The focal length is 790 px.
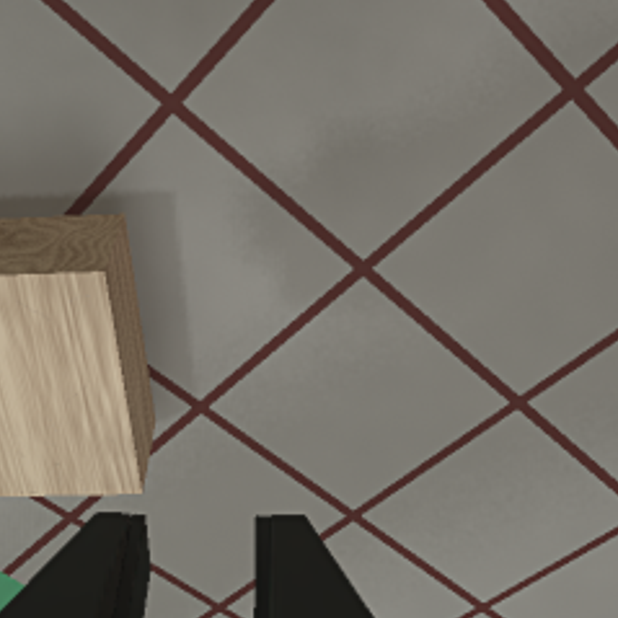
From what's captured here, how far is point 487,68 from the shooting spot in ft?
0.513

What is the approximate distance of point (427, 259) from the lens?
0.180m

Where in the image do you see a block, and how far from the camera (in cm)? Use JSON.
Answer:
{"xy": [19, 352], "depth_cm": 15.8}

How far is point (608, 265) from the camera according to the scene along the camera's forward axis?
7.18 inches

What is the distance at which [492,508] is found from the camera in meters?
0.224

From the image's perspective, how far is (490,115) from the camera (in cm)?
16.2

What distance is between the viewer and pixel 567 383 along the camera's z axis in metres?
0.201
